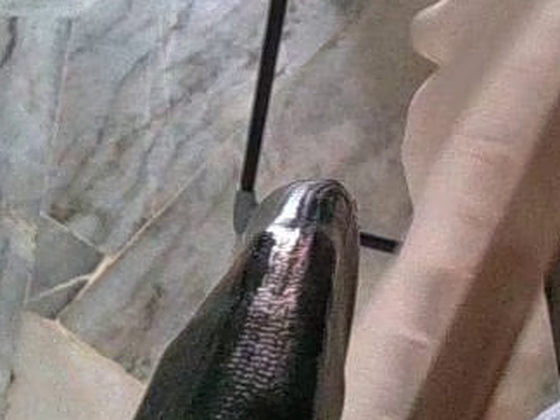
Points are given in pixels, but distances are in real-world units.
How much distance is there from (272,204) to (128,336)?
2.499 feet

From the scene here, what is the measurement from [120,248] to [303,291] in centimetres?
82.1

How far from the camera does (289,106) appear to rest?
98.8 cm

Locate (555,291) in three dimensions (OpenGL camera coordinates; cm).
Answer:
(3.4, -1.0, -8.3)

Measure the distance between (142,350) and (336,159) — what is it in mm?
346

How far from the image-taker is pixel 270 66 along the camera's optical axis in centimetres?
74.2

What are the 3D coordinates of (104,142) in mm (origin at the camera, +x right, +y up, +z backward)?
(-222, 87, -935)

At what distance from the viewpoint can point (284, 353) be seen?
0.062 m

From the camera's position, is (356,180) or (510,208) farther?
(356,180)

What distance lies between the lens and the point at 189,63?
1007mm

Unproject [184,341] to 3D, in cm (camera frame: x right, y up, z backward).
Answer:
(-0.9, -1.2, -6.8)

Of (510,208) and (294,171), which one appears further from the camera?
(294,171)

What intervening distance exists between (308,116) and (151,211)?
251 mm

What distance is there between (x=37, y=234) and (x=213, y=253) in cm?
20.3

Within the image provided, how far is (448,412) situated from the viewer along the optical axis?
8.2cm

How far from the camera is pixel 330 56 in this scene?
1.039m

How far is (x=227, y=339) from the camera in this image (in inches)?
2.48

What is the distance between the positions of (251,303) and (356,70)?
0.995m

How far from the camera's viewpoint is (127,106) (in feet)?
3.164

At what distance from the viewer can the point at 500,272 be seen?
7.9 cm

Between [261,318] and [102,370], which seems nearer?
[261,318]
